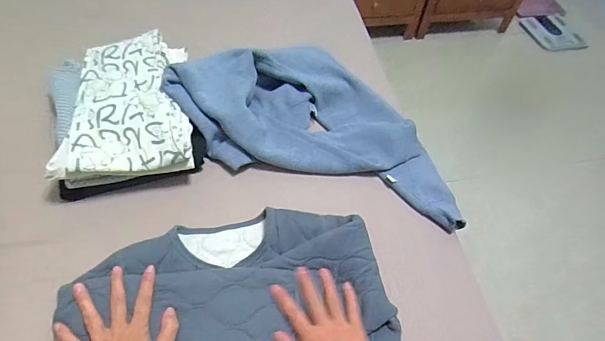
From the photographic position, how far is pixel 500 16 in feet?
5.513

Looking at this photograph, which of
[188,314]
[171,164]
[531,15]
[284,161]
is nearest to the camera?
[188,314]

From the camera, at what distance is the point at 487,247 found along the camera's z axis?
4.235 ft

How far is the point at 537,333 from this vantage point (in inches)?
44.82

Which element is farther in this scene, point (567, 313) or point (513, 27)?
point (513, 27)

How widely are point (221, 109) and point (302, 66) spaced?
0.626 feet

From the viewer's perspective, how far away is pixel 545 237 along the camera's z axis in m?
1.287

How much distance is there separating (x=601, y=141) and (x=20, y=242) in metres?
1.948

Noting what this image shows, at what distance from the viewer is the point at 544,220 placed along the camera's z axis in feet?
4.254

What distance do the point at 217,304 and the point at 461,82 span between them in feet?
5.740

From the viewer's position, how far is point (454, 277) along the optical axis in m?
0.637

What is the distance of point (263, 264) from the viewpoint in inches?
21.65

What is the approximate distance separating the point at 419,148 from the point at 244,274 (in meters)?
0.378

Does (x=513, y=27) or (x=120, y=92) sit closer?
(x=120, y=92)

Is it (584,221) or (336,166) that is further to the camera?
(584,221)

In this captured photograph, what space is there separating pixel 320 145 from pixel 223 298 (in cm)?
29.1

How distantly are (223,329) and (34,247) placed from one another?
290 mm

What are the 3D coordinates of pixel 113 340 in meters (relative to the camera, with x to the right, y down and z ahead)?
(-0.221, 0.199, 0.470)

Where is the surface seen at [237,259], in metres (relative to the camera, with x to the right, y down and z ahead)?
(-0.091, 0.124, 0.558)

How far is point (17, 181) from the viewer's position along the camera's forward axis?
0.631m

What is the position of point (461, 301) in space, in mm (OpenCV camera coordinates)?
(247, 203, 622)

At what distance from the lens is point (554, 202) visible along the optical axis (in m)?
1.277

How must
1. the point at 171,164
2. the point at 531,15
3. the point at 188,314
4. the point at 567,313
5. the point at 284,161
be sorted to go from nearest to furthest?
the point at 188,314 → the point at 171,164 → the point at 284,161 → the point at 567,313 → the point at 531,15
